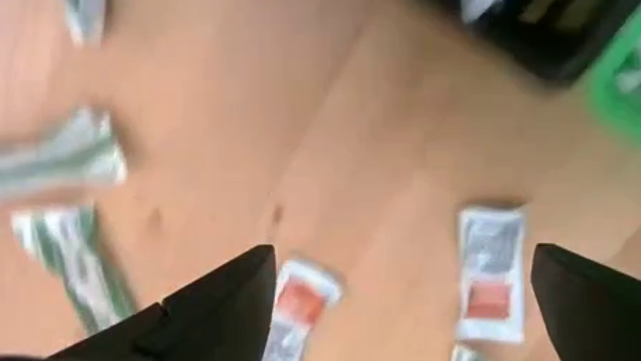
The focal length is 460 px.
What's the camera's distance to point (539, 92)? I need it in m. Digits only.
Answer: 0.164
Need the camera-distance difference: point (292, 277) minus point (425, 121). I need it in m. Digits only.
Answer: 0.026
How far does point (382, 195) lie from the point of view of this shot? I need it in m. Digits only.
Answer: 0.184
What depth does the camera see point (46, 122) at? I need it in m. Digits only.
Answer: 0.187
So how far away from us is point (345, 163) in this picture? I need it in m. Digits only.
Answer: 0.181
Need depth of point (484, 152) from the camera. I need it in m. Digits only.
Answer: 0.174
